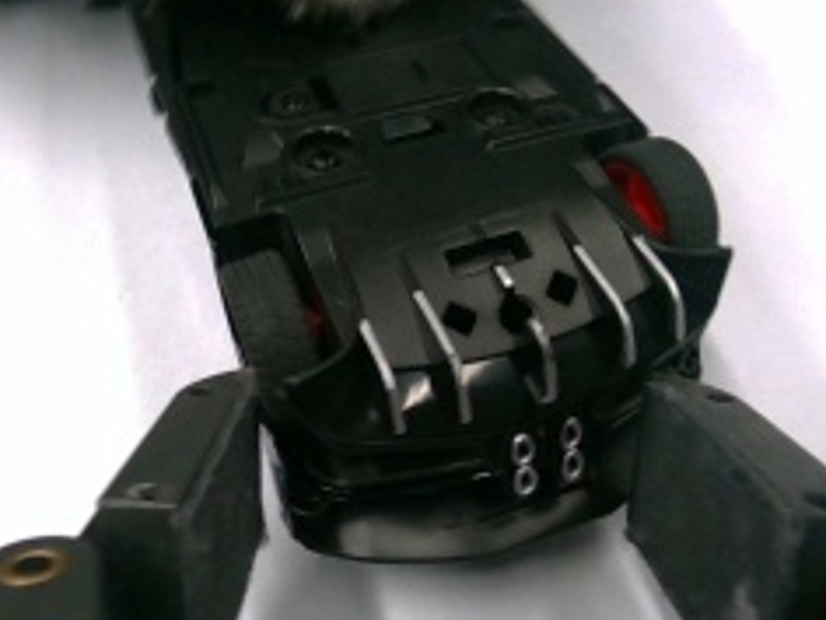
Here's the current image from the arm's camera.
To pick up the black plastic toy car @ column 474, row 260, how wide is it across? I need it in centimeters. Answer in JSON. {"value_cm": 6.4}
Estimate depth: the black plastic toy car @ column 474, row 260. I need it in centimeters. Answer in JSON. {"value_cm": 9.4}
